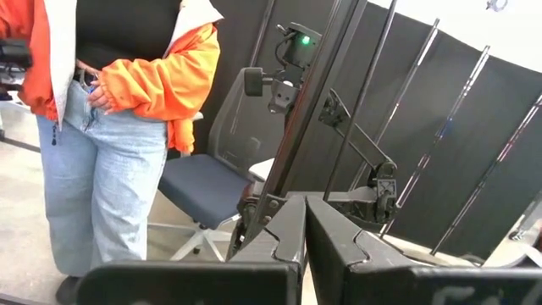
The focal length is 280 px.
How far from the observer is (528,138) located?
2033mm

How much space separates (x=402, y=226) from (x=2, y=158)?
9.793 ft

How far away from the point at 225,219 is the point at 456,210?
202.7cm

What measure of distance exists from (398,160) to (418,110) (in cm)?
40.2

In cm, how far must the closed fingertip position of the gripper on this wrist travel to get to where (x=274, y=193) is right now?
40.0

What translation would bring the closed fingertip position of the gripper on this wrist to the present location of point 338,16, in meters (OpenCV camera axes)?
(0.087, -0.227, 0.299)

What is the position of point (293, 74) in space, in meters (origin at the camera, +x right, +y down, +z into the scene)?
(0.035, -0.142, 0.476)

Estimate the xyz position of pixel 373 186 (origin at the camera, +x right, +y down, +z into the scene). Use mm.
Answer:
(213, 66, 579)

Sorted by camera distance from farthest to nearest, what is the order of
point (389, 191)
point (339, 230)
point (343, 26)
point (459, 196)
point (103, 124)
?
1. point (459, 196)
2. point (103, 124)
3. point (389, 191)
4. point (343, 26)
5. point (339, 230)

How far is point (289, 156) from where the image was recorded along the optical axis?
47.0 centimetres

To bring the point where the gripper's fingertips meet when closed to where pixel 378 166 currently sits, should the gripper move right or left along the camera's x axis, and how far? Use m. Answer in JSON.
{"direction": "right", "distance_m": 0.217}

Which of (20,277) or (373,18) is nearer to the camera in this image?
(20,277)

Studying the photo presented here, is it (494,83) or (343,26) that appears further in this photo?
(494,83)

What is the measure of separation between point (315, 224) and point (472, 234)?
284.0 centimetres

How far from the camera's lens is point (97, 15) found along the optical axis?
725 millimetres

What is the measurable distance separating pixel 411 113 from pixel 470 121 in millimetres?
482

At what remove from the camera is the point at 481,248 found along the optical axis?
2.31m

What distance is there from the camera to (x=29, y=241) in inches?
51.50

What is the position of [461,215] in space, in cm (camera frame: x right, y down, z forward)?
(156.0, 49.7, 225.5)

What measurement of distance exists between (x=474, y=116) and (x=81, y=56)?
7.885 feet

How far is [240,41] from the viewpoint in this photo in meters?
1.64

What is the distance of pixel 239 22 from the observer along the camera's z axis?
1.61m

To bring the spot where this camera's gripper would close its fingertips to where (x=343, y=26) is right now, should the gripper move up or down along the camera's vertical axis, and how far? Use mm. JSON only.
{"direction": "up", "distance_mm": 214}

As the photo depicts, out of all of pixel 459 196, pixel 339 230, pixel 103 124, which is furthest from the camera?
pixel 459 196

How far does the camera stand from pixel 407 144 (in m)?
2.08

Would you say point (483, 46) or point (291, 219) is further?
point (483, 46)

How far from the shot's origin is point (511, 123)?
2.02 metres
